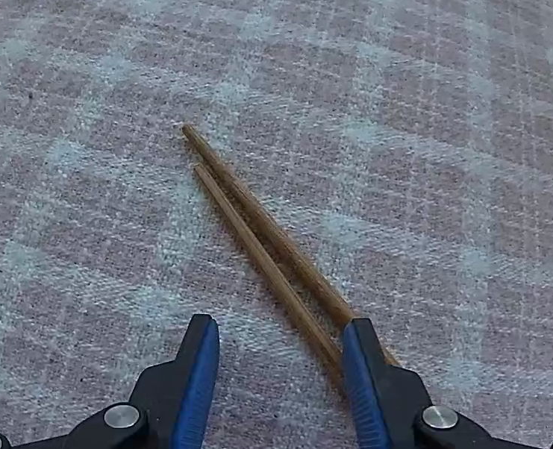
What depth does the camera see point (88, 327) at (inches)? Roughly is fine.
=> 5 inches
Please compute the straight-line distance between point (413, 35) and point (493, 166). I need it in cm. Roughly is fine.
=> 7 centimeters
